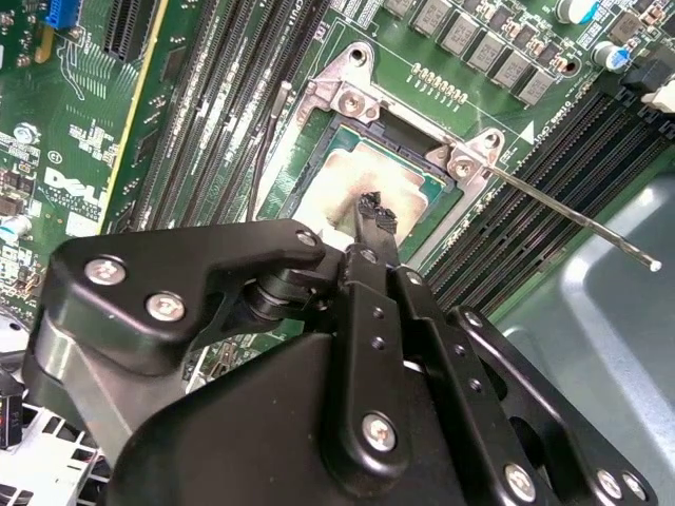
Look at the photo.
In the depth comparison of the point at (x=668, y=171) and the point at (x=558, y=44), the closer one is the point at (x=558, y=44).
Measured from the camera, the point at (x=259, y=324) is 11.5 centimeters away.
The distance between the lens and the point at (x=633, y=124) is 14.2 centimeters.
The camera's distance to the point at (x=216, y=350) comes out to 21.5 centimeters.
The range from the camera to the point at (x=548, y=365) is 16.6 centimeters.
